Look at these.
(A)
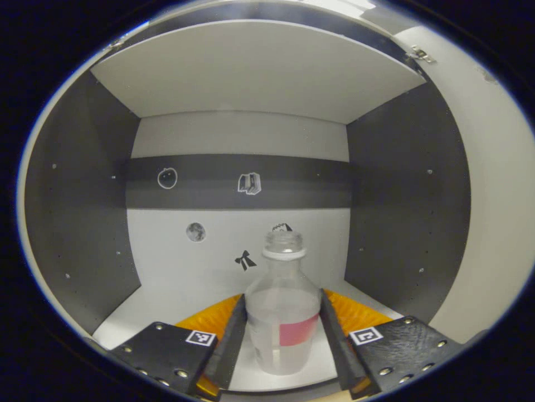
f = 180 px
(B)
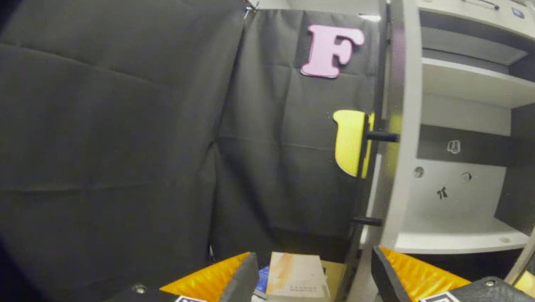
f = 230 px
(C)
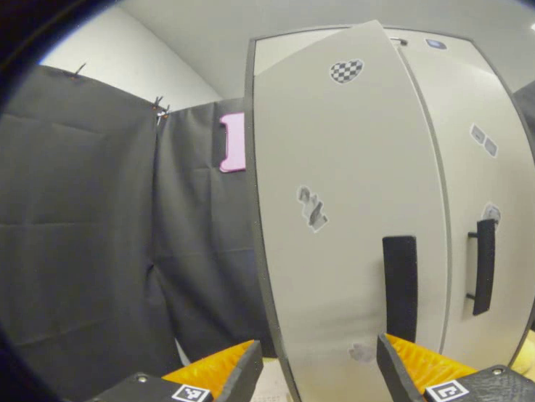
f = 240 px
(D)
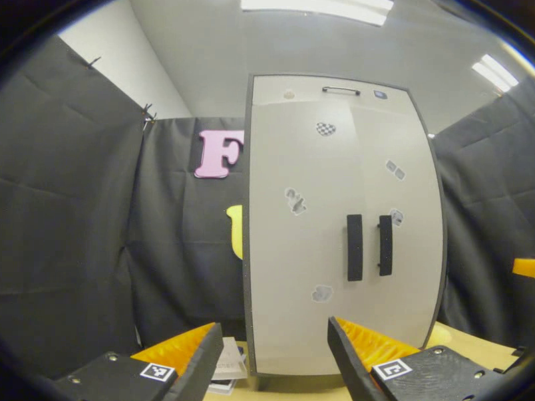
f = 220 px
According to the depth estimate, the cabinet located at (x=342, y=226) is 46.2 cm from the camera.
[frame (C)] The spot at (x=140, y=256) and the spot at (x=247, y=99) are 81.8 cm apart.
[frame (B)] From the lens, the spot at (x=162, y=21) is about 68.6 cm away.
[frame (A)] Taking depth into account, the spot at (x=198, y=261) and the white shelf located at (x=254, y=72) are 40.0 cm apart.
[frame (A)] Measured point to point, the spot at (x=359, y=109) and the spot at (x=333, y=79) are 12.2 cm apart.
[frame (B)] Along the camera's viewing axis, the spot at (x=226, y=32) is 102.6 cm out.
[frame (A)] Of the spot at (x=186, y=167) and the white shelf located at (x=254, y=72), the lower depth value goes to the white shelf located at (x=254, y=72).
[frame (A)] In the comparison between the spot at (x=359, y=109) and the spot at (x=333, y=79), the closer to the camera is the spot at (x=333, y=79).
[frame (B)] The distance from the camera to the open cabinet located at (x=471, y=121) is 51.2 cm.
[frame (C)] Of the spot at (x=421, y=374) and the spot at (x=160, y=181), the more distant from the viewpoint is the spot at (x=160, y=181).
